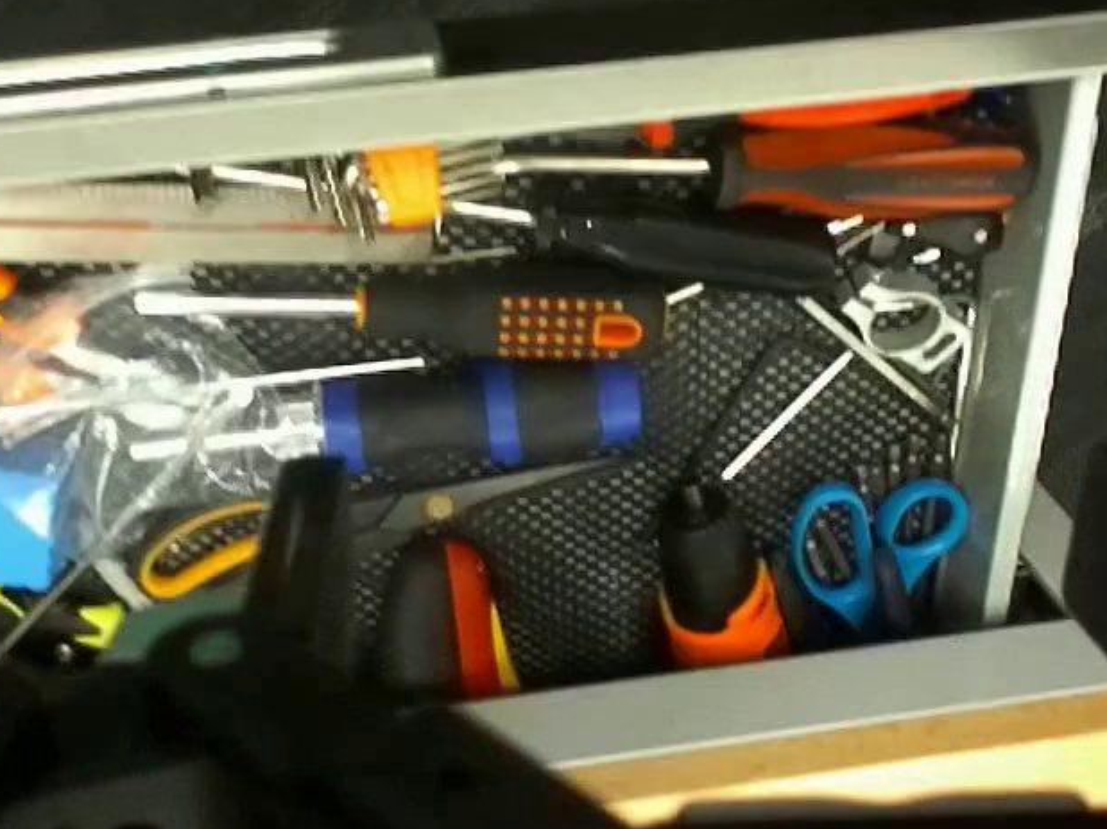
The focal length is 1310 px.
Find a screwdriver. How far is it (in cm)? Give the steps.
Position in the image: (540, 312)
Edge pixels: (138, 312), (663, 312)
Apparent size = 663 - 138 = 525 px
Real size ≈ 16.8 cm
Distance from the camera = focal length × real size / apparent size = 1310 × 16.8 / 525 = 41.9 cm
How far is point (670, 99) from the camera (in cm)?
34.2
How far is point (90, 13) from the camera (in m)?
1.090
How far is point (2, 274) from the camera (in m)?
0.407
